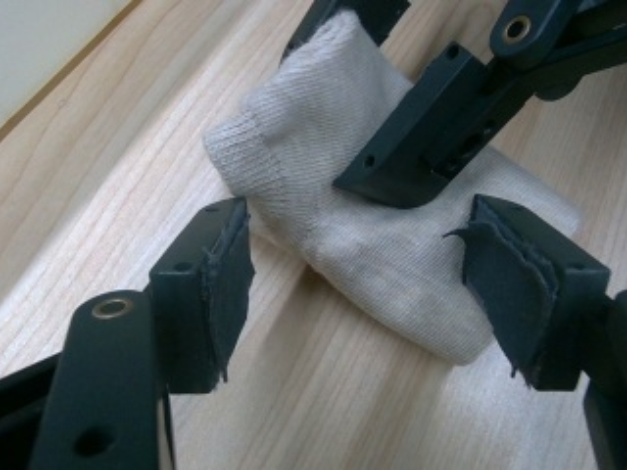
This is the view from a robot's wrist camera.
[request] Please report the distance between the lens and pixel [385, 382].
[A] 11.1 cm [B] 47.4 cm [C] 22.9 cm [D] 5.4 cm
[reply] [A] 11.1 cm
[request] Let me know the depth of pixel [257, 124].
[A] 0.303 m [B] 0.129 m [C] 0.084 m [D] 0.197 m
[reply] [C] 0.084 m
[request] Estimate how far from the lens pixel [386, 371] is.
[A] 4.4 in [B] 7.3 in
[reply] [A] 4.4 in
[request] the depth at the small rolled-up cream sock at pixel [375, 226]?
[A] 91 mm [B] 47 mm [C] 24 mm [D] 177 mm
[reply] [A] 91 mm
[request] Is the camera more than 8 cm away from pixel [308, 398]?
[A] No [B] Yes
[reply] [B] Yes
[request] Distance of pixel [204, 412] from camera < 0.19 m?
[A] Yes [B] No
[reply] [A] Yes
